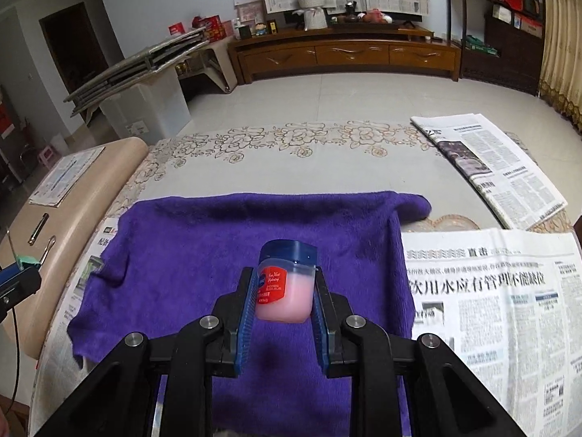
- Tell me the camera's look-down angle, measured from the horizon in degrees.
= 50
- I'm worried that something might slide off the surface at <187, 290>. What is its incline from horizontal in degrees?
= 1
